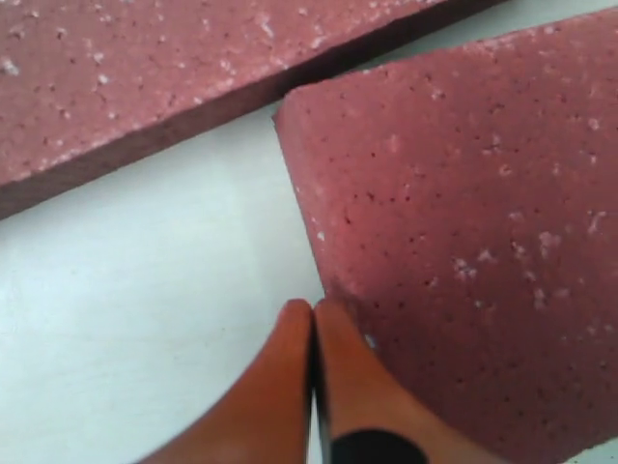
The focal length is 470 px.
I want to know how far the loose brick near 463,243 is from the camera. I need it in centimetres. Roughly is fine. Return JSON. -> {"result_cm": 12}
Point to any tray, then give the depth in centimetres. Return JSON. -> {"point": null, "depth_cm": null}
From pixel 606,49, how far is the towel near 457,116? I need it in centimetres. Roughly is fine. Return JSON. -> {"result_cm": null}
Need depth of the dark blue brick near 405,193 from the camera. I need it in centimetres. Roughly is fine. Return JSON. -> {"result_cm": null}
